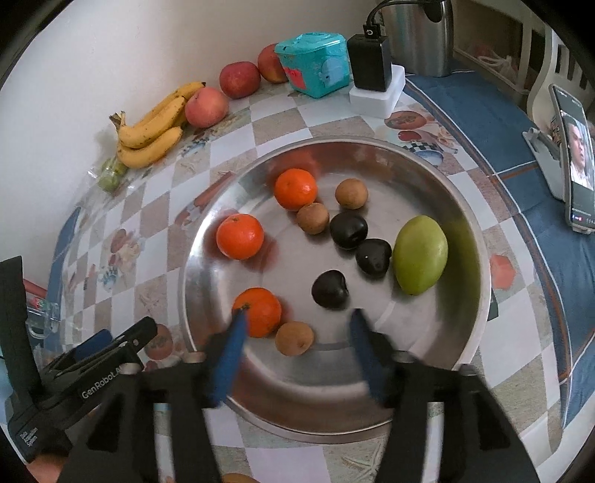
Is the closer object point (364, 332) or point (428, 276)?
point (364, 332)

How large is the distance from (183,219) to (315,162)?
0.17 meters

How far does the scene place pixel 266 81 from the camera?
338 millimetres

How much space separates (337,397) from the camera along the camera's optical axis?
0.14m

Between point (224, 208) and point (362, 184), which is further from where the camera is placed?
point (224, 208)

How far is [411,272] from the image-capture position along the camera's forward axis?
131 millimetres

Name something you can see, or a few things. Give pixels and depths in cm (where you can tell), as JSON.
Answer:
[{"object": "round steel tray", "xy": [472, 237], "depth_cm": 12.0}, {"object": "green mango", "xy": [420, 255], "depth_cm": 12.7}, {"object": "white block", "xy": [377, 103], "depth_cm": 20.5}, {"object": "stand", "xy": [549, 166]}, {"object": "teal box", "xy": [316, 68], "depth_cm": 21.8}, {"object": "steel kettle", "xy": [420, 33]}]

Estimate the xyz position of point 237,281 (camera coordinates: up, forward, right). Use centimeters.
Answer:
(-2.3, 19.5, -5.2)

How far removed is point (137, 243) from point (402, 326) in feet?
1.09

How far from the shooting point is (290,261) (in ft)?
0.62

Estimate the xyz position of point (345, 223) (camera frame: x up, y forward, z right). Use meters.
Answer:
(0.023, 0.162, 0.036)

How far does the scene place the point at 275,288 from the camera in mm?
184

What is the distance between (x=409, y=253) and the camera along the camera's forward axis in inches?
5.20

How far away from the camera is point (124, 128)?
0.975 ft

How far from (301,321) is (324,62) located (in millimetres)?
299

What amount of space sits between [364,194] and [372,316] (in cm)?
9.5

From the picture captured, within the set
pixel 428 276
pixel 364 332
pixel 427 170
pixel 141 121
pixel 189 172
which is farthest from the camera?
pixel 141 121

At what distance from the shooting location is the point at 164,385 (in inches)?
2.37
